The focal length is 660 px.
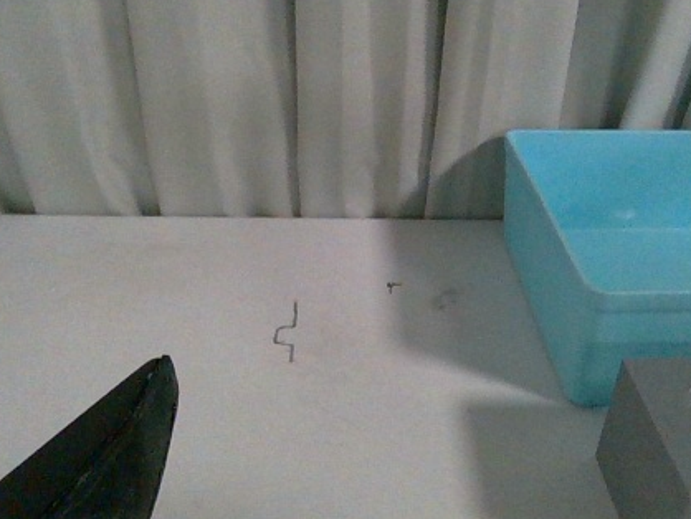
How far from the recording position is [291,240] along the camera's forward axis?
0.61m

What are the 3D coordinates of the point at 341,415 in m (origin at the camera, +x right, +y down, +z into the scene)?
(-0.002, 0.102, 0.438)

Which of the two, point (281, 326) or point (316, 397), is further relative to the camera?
point (281, 326)

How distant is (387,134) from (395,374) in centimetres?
22.1

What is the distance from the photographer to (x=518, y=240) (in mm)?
545

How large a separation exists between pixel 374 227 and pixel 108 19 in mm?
290

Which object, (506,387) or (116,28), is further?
(116,28)

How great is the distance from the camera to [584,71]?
1.821ft

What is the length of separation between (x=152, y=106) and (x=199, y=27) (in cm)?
8.4

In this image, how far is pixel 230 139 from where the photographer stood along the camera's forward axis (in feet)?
1.92

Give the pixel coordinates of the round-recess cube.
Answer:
(678, 490)

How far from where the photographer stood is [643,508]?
337mm

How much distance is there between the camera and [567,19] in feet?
1.68

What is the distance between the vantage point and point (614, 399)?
37.2cm

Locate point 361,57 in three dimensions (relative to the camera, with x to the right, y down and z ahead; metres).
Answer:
(0.013, -0.165, 0.529)

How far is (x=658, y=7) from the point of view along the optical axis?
0.51m

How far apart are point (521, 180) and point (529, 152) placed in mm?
66

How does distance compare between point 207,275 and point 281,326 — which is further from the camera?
point 207,275
